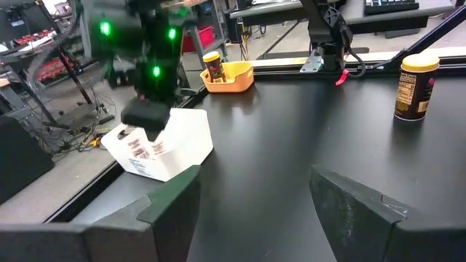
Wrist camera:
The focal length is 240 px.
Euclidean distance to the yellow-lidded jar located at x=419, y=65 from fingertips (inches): 16.1
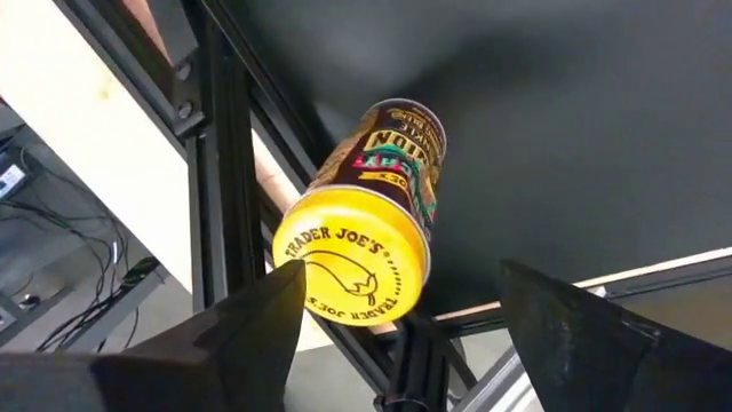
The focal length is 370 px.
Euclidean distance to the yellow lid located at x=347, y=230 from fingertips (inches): 0.8
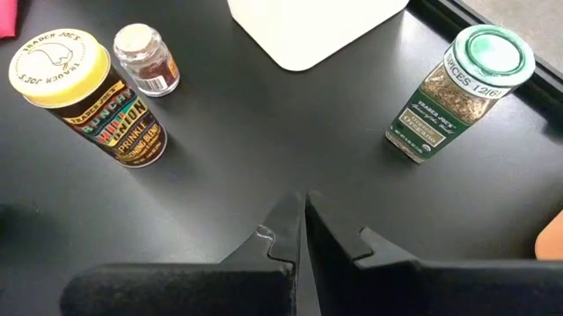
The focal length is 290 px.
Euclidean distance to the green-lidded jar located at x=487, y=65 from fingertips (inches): 5.2
